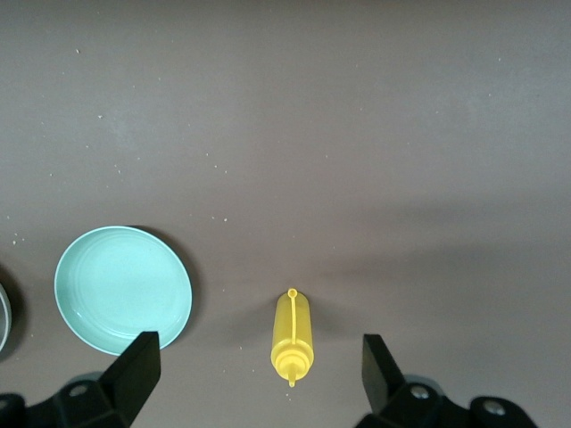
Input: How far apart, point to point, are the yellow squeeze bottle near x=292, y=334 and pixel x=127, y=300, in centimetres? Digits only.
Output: 27.4
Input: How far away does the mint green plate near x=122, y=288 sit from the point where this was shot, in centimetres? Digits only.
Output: 51.3
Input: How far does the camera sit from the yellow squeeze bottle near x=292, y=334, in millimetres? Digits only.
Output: 397
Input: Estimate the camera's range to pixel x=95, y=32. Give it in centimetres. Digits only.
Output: 45.7
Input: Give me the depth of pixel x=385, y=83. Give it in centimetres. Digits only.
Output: 46.2
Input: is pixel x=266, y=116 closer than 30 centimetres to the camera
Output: No
